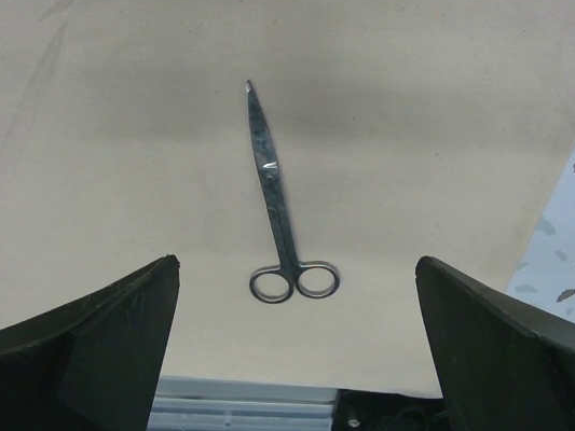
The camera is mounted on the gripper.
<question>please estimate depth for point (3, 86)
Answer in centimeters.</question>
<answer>Roughly 18.7 centimeters from the viewpoint.</answer>
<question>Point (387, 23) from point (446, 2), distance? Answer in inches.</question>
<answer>approx 0.9 inches</answer>
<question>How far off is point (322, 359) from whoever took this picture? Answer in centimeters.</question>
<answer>That's 29.5 centimeters.</answer>
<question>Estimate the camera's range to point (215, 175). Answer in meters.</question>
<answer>Estimated at 0.212 meters.</answer>
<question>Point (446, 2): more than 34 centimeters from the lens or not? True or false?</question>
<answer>false</answer>
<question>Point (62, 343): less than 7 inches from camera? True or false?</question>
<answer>true</answer>
